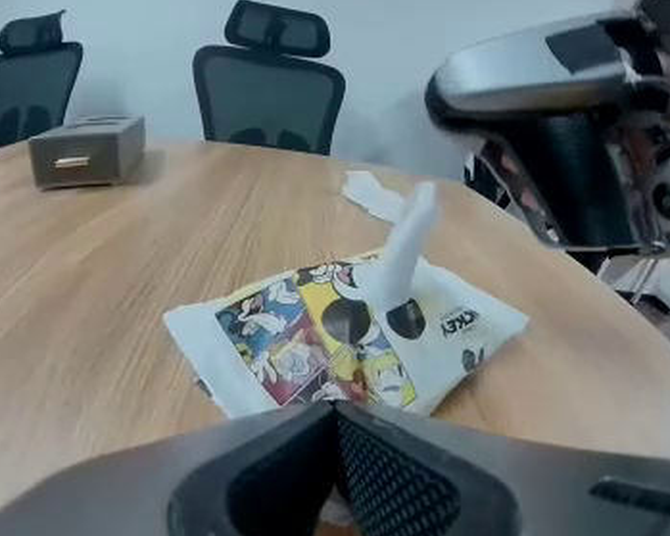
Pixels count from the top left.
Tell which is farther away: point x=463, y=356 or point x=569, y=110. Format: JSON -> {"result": "point x=463, y=356"}
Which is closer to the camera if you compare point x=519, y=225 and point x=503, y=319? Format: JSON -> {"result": "point x=503, y=319"}
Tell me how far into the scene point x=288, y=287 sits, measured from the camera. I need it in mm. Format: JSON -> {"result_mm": 145}
